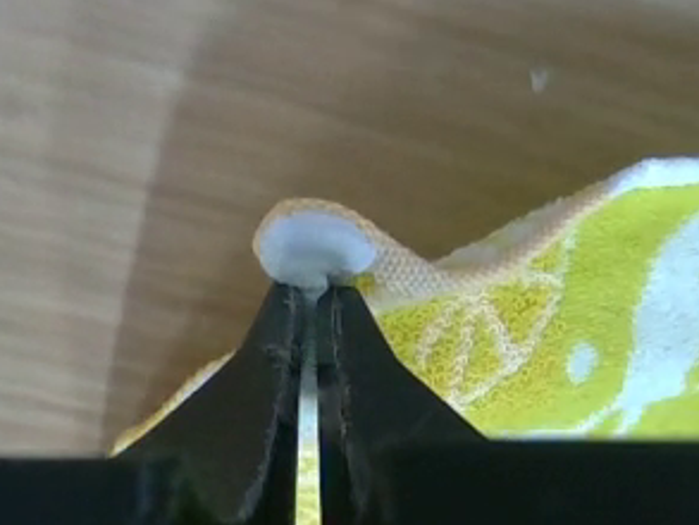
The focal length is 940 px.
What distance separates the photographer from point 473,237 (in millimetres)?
250

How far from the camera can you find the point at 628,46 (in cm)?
21.9

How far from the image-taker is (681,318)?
0.227 meters

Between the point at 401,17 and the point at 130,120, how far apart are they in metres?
0.070

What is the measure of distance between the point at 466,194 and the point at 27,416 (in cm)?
14.6

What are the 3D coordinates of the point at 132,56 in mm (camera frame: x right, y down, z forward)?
(-51, -48, 215)

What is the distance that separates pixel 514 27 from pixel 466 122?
0.087 ft

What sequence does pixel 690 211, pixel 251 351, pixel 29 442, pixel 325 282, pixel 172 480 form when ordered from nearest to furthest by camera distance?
pixel 172 480
pixel 251 351
pixel 325 282
pixel 690 211
pixel 29 442

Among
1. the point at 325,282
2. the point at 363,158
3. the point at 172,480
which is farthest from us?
the point at 363,158

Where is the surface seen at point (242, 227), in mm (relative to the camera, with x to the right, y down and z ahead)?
(-28, -9, 244)

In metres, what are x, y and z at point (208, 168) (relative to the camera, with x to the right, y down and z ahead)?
(-0.035, -0.024, 0.234)

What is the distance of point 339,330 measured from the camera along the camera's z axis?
4.71 inches

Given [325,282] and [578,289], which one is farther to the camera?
[578,289]

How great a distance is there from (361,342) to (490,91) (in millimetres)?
126

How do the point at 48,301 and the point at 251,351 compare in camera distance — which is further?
the point at 48,301

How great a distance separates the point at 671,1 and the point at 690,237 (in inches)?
2.15

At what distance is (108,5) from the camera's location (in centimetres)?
20.7

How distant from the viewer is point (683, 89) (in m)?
0.226

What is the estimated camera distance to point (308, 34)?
0.214 metres

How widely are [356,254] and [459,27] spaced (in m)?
0.089

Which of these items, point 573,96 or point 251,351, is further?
point 573,96

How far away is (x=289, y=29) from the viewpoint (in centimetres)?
21.3

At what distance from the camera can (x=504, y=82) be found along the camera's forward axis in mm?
223
